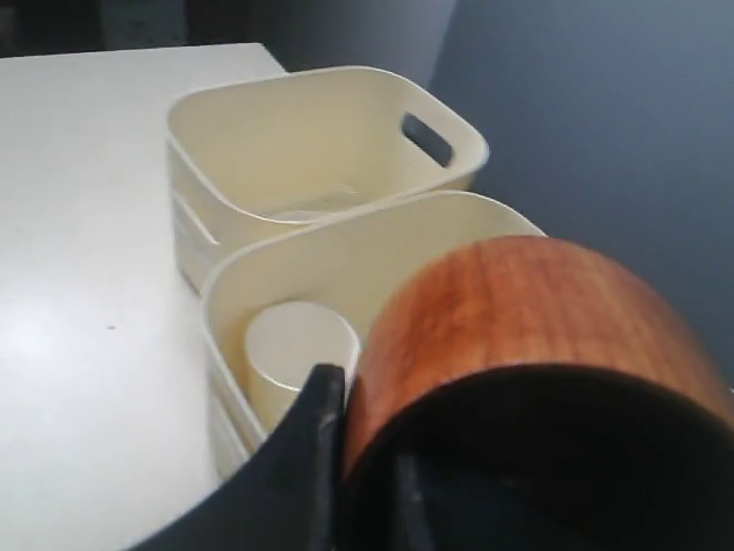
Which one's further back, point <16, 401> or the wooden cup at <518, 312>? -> point <16, 401>
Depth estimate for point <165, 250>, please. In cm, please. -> 52.7
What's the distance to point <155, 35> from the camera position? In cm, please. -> 160.2
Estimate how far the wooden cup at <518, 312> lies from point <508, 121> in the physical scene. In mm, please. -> 842
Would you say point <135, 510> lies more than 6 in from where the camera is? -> yes
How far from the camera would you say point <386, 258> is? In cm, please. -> 42.7
